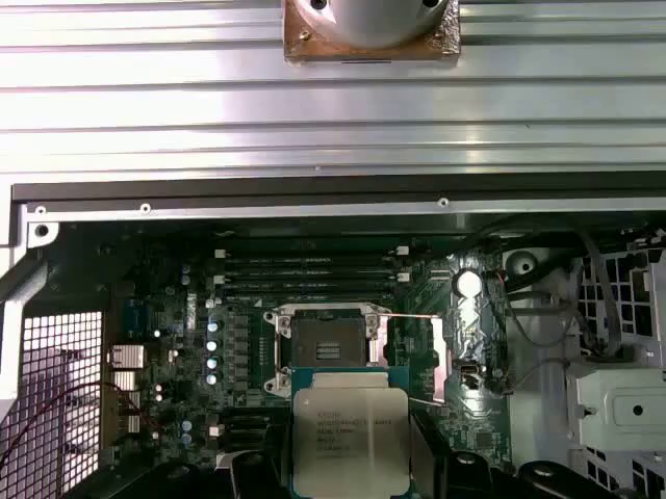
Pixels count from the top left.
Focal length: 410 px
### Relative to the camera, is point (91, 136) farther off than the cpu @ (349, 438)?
Yes.

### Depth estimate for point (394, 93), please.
36.9 centimetres.

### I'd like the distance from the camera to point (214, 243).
33.7 centimetres.

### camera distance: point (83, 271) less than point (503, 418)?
Yes.

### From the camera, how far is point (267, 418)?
32.4 centimetres.

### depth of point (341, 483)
14.1 centimetres.

